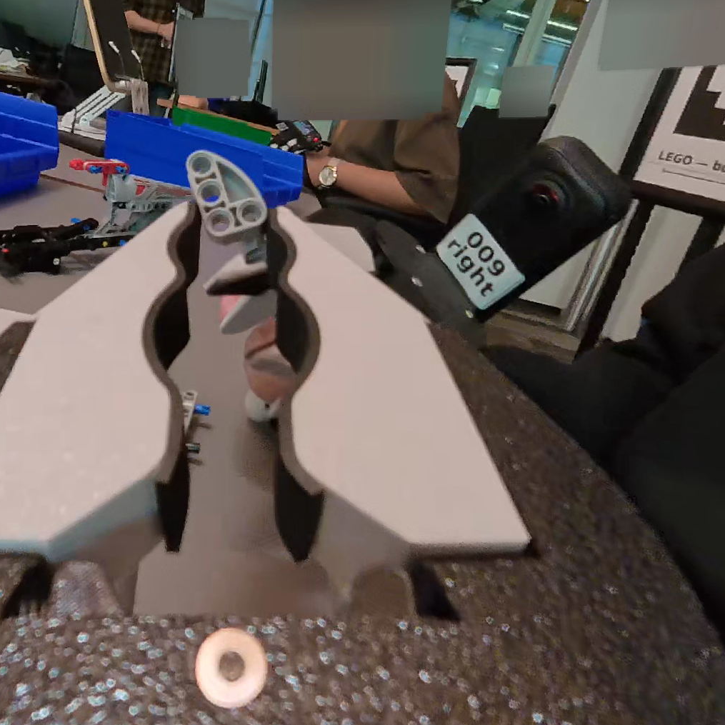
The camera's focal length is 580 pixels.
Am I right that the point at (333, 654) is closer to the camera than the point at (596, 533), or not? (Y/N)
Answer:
Y
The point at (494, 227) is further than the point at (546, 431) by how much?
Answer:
8 in
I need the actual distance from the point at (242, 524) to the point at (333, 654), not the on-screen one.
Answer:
8 in
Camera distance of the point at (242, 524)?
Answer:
10 in
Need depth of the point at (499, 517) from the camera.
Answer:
3 in
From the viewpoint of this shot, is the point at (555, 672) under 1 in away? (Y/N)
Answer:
N
